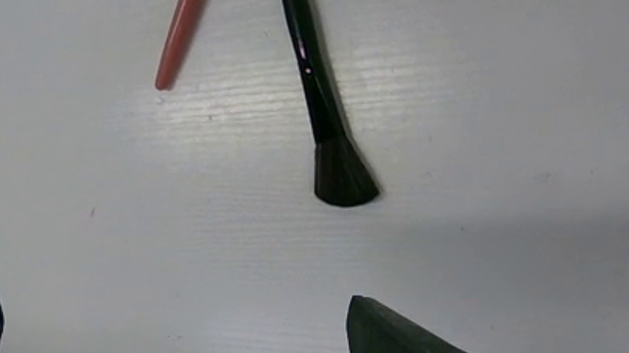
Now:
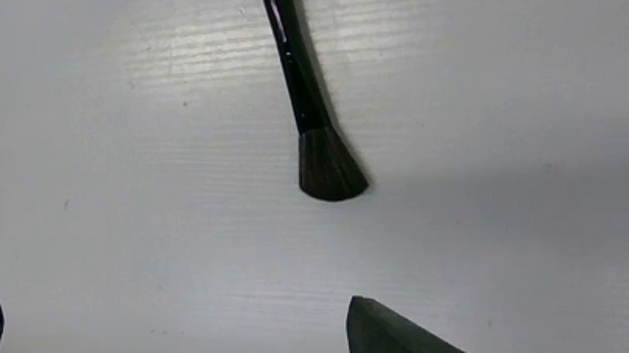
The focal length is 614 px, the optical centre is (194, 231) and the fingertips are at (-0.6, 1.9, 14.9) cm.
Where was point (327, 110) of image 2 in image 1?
[342, 121]
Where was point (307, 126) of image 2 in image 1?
[323, 137]
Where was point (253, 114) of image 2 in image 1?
[273, 129]
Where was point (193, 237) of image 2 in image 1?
[211, 244]
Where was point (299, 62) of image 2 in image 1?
[317, 78]
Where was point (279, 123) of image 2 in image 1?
[297, 138]
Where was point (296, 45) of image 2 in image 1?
[314, 62]
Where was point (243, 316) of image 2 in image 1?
[256, 322]
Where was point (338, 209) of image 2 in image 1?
[350, 215]
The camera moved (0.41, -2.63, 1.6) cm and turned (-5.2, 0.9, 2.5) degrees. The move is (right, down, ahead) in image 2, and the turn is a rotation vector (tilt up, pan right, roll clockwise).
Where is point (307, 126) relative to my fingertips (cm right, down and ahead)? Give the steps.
Match in image 1: (323, 137)
Lens distortion: small
With the camera's turn undone = (323, 137) rotated by (5.2, -0.9, -2.5) degrees = (310, 74)
Disparity in y = 74 − 126 = -52 px
Pixels from centre = 74 − 231 = -157 px
Depth = (focal length × move down − pixels from centre × move ahead) ÷ disparity = (614 × (-2.63) − (-157) × 1.6) ÷ (-52) = (-1614.82 − (-251.2)) ÷ (-52) = -1363.62 ÷ (-52) = 26.2 cm
Right of the camera = (x − centre x) × depth ÷ focal length = (307 − 194) × 26.2 ÷ 614 = 4.8 cm
Down from the camera = (y − centre y) × depth ÷ focal length = (126 − 231) × 26.2 ÷ 614 = -4.5 cm
From the fingertips = (right, down, depth) − fingertips = (4.8, -4.5, 26.2) − (-0.6, 1.9, 14.9) = (5.4, -6.4, 11.3) cm
Between the fingers? no
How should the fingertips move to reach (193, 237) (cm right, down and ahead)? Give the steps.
Match in image 1: (211, 244)
Lens distortion: small
With the camera's turn undone = (211, 244) rotated by (5.2, -0.9, -2.5) degrees = (201, 188)
Disparity in y = 188 − 237 = -49 px
Pixels from centre = 188 − 231 = -43 px
Depth = (focal length × move down − pixels from centre × move ahead) ÷ disparity = (614 × (-2.63) − (-43) × 1.6) ÷ (-49) = (-1614.82 − (-68.8)) ÷ (-49) = -1546.02 ÷ (-49) = 31.6 cm
Right of the camera = (x − centre x) × depth ÷ focal length = (193 − 194) × 31.6 ÷ 614 = -0.1 cm
Down from the camera = (y − centre y) × depth ÷ focal length = (237 − 231) × 31.6 ÷ 614 = 0.3 cm
From the fingertips = (right, down, depth) − fingertips = (-0.1, 0.3, 31.6) − (-0.6, 1.9, 14.9) = (0.5, -1.6, 16.7) cm
Between the fingers? no
